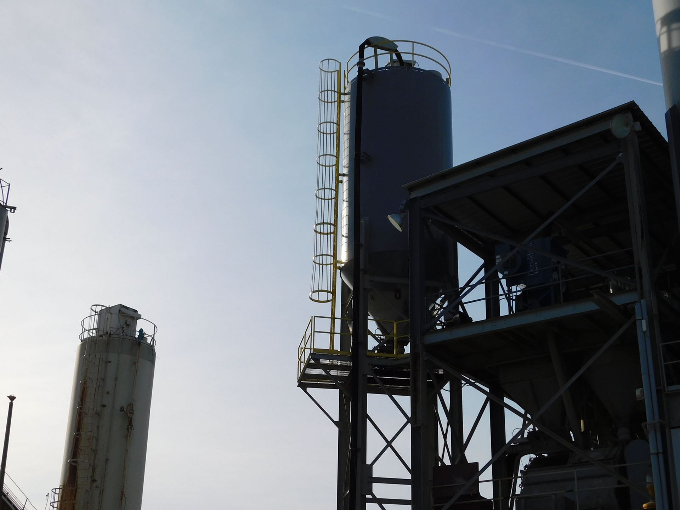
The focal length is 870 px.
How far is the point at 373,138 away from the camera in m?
29.1

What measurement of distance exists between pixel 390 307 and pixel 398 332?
888 mm

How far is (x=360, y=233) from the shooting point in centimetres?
2759

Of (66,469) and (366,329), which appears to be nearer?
(366,329)

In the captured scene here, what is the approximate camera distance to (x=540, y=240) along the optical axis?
78.1 feet

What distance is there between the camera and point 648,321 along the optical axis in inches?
766

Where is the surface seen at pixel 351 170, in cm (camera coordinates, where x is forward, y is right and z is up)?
(2923, 38, 284)

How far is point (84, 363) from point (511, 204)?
1951 cm

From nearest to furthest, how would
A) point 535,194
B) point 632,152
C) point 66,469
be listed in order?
1. point 632,152
2. point 535,194
3. point 66,469

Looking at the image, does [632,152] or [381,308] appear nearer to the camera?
[632,152]

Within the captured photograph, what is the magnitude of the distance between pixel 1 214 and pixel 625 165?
23404 millimetres

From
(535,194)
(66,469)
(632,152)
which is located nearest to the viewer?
(632,152)

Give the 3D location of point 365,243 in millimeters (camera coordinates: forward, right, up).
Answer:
(27641, 806, 355)

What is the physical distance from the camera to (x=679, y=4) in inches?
897

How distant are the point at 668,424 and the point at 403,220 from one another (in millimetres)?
10138

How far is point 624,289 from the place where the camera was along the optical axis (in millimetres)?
23484

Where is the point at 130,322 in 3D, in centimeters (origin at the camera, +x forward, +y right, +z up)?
(3728, -901, -290)

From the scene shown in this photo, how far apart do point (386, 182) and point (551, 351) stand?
331 inches

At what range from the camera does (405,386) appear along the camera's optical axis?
2862cm

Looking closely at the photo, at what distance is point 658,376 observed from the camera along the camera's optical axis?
19000 millimetres

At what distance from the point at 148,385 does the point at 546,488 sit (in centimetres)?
1949

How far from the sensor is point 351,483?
24578 mm

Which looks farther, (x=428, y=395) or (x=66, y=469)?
(x=66, y=469)
